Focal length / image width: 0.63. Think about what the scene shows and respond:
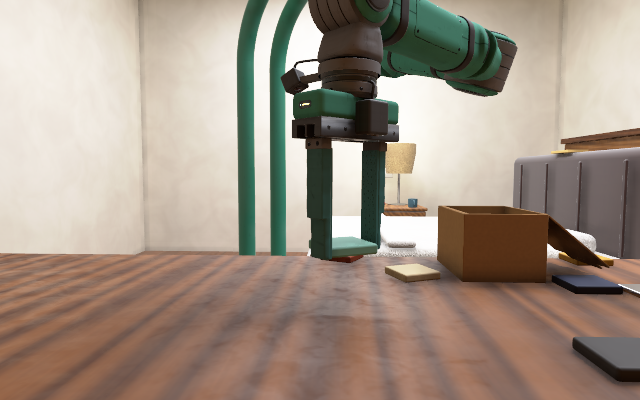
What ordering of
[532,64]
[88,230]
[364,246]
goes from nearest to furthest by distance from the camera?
[364,246]
[88,230]
[532,64]

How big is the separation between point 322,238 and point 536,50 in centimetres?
494.5

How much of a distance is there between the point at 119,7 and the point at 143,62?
1.985 feet

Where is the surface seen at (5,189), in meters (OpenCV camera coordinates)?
(-2.105, -0.070, 2.749)

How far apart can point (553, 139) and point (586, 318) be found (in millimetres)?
4725

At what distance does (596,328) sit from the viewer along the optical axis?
421 millimetres

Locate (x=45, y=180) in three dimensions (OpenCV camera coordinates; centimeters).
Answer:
(-209.1, -14.9, 312.8)

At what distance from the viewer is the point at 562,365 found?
340mm

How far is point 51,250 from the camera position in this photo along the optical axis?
10.490ft

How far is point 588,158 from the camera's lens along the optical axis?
102.09 inches

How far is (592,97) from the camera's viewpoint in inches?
153.97

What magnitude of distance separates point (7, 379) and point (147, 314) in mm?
152

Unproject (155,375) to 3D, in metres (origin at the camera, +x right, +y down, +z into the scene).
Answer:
(-0.129, 0.138, 0.322)

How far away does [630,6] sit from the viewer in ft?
11.193

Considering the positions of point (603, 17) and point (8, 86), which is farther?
point (603, 17)

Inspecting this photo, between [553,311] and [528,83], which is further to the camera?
[528,83]

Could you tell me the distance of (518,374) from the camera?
0.324 metres

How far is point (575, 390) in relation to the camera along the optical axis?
11.84 inches

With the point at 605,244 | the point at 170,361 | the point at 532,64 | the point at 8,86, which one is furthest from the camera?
the point at 532,64

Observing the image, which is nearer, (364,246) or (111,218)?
(364,246)

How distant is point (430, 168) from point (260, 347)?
14.535 ft

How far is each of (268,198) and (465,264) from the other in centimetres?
415.8

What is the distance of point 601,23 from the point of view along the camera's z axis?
378.3 cm
